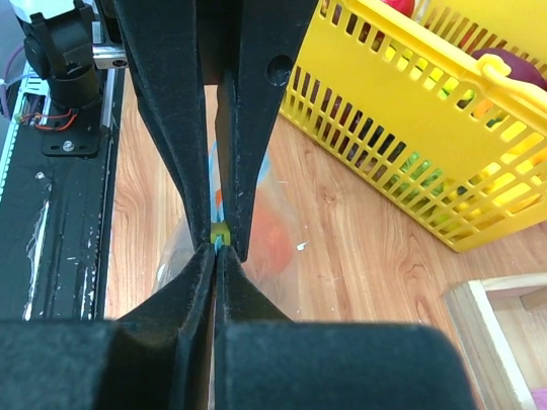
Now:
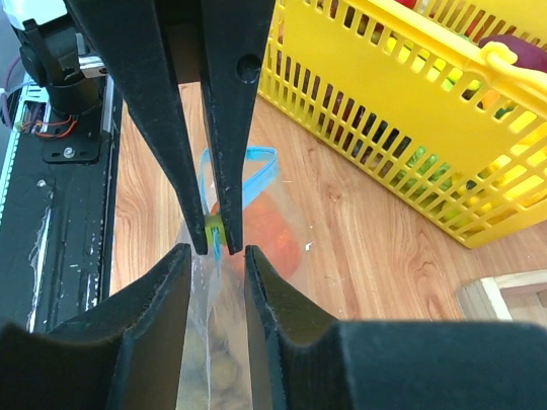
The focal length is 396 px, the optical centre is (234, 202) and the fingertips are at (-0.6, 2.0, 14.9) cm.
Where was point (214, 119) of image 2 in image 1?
[236, 120]
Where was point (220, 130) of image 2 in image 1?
[241, 131]
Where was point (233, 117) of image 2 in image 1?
[256, 120]
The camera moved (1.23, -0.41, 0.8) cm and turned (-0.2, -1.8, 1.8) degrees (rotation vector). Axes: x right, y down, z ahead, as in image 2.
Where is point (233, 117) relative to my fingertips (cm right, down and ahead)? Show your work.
In image 1: (256, 120)
Lens distortion: small
Corrected for the turn = (256, 120) rotated by (0.2, 1.8, -1.8) degrees = (266, 118)
Parallax in x = 266 - 233 = 33 px
Pixels from centre = 266 - 234 = 32 px
Depth = (focal length · move right - pixels from centre · move ahead) / parallax = (396 · 1.23 - 32 · 0.8) / 33 = (487.08 - 25.6) / 33 = 461.48 / 33 = 14.0 cm
Right of the camera = (x - centre x) · depth / focal length = (233 - 234) · 14.0 / 396 = 0.0 cm
Down from the camera = (y - centre y) · depth / focal length = (117 - 202) · 14.0 / 396 = -3.0 cm
From the fingertips = (right, down, depth) - fingertips = (0.0, -3.0, 14.0) - (-0.6, 2.0, 14.9) = (0.6, -5.0, -0.9) cm
Between the fingers? no
